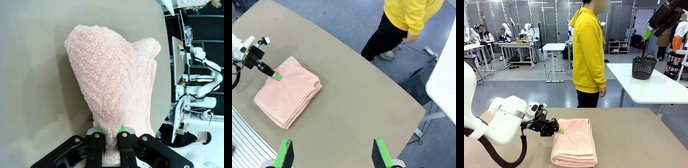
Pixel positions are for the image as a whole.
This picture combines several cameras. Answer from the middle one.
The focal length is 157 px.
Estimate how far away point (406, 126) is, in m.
0.66
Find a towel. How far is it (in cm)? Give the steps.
Location: (290, 91)
Endpoints: (267, 116), (306, 69)
Span in the image = √((306 − 267)² + (116 − 69)²) = 61 px
Actual span ≈ 25.7 cm
Distance from the camera = focal length × actual span ÷ span in the image = 157 × 25.7 ÷ 61 = 66.1 cm
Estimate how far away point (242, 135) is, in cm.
81.5
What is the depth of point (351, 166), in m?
0.64
